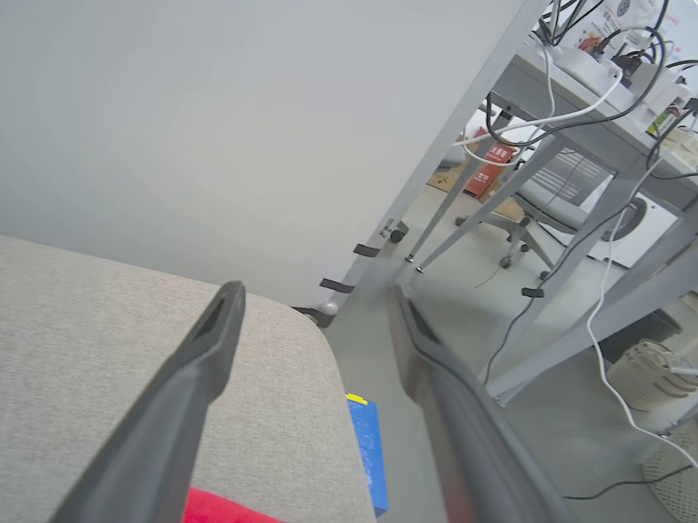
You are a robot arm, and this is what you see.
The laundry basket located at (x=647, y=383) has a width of 0.8 feet.
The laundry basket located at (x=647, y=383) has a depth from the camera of 4.3 feet.
